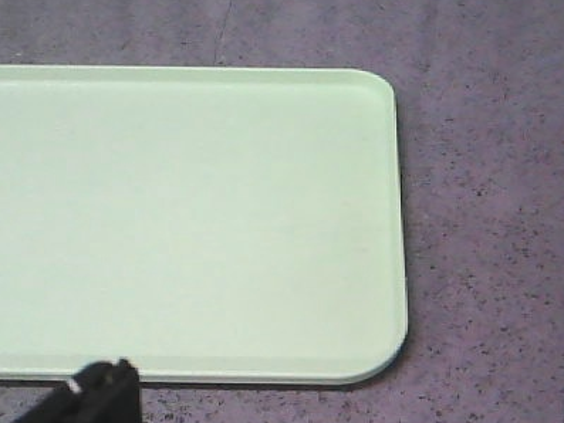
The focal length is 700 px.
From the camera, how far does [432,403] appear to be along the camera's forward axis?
31.3cm

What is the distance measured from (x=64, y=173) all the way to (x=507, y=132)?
0.941ft

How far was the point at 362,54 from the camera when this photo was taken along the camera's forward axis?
21.38 inches

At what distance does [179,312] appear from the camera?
1.181 ft

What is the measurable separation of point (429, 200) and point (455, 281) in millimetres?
65

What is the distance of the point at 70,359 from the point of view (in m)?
0.34

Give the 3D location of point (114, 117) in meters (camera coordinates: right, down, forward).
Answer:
(-0.114, -0.065, 0.492)

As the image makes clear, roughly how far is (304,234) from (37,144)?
0.20m

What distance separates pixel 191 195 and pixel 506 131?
0.696 feet

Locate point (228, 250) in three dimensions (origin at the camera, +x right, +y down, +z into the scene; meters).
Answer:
(-0.030, 0.022, 0.390)

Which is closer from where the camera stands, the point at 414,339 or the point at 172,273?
the point at 414,339

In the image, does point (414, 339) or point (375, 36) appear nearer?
point (414, 339)

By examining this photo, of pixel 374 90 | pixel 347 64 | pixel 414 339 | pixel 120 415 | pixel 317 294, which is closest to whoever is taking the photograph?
pixel 120 415

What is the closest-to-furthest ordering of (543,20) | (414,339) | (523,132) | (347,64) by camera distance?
(414,339)
(523,132)
(347,64)
(543,20)

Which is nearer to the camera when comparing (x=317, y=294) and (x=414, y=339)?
(x=414, y=339)

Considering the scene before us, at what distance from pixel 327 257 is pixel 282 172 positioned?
0.08 meters

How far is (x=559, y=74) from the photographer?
508 mm

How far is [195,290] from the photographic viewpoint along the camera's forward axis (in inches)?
14.59

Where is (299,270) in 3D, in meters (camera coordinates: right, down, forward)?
(0.009, 0.032, 0.376)

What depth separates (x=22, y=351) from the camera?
0.35m

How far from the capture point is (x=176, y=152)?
1.506 ft

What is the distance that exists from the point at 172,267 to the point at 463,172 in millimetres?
187

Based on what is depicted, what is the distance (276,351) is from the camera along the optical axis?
13.31 inches
